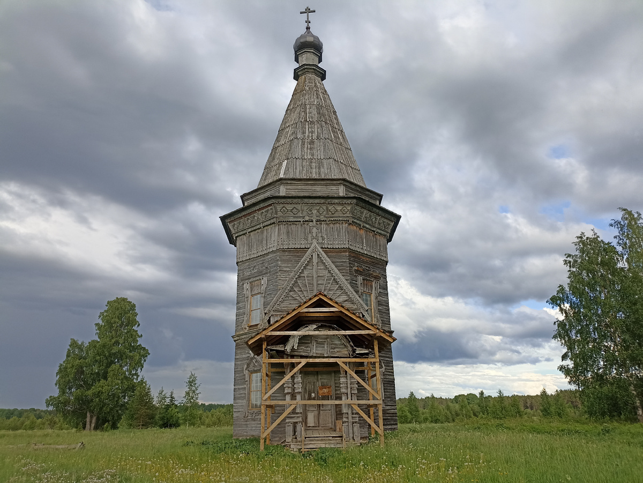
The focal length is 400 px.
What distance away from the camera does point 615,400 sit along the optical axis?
884 inches

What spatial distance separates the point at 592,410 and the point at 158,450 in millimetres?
23323

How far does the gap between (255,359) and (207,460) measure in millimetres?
7306

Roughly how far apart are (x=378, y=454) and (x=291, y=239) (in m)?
11.4

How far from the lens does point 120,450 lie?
14.6 meters

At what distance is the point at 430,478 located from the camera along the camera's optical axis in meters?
8.30

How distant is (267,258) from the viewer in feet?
66.3

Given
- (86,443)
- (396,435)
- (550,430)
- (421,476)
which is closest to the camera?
(421,476)

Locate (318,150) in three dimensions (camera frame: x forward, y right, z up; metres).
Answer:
(23.25, -0.17, 5.27)

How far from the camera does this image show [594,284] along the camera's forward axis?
25.3m

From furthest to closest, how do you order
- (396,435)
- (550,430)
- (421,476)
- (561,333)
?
(561,333) → (550,430) → (396,435) → (421,476)

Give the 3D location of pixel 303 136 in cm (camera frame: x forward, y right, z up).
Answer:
(2405, -111, 632)

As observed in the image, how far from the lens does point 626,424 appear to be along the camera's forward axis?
800 inches

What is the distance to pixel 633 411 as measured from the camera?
22266mm

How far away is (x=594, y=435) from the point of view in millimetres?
17484

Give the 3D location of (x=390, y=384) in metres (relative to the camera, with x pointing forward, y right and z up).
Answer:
(19.36, 3.33, -6.90)

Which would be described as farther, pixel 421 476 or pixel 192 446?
pixel 192 446

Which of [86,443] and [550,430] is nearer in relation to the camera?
[86,443]

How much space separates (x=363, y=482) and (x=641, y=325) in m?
21.9

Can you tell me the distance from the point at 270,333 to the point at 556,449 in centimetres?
900

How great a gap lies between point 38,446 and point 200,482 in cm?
1282

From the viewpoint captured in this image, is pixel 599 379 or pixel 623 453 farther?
pixel 599 379

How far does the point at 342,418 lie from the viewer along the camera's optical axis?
14258 millimetres
